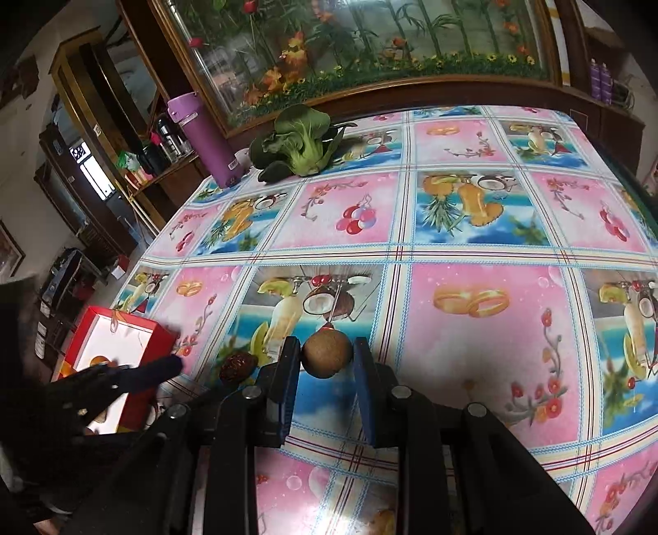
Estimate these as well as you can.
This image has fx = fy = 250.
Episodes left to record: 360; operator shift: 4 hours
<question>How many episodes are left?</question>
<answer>360 episodes</answer>
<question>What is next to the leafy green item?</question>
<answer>A purple bottle is next to it, on the left.</answer>
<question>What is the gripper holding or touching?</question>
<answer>A small round brown object is between its jaws.</answer>
<question>What depth does the camera see the surface at x=305, y=393 at?</question>
<answer>~146 mm.</answer>
<question>At what distance from the camera does the dark red wrinkled date at x=237, y=367 appear?</question>
<answer>~166 mm.</answer>
<question>please estimate depth for the small round brown fruit at x=327, y=354</question>
<answer>~111 mm.</answer>
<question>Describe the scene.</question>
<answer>A table covered with a shiny patchwork-patterned cloth fills most of the view, with black gripper jaws reaching in from the bottom. A small round brown object, a dark wrinkled one, a leafy green item and a purple bottle are on the table. A red-edged box sits to the left, and a cluttered room is visible behind.</answer>
<question>Which is further into the scene, the tablecloth at x=453, y=247 or the purple bottle at x=206, y=140?</question>
<answer>The purple bottle.</answer>
